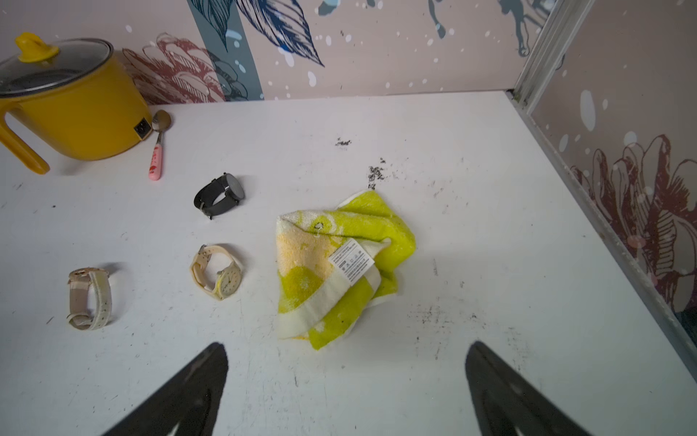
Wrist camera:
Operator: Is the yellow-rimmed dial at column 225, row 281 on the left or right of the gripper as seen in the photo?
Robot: left
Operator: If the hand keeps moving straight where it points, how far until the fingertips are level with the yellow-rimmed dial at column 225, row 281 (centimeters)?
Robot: 15.3 centimeters
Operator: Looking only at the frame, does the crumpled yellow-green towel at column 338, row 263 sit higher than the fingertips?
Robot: yes
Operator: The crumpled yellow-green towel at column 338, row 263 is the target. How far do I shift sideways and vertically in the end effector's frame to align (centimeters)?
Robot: left 0.8 centimeters; down 5.0 centimeters
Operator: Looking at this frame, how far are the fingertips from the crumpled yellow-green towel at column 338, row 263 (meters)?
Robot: 0.131 meters
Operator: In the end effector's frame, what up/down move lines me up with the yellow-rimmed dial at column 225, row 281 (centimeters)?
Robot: down 9.8 centimeters
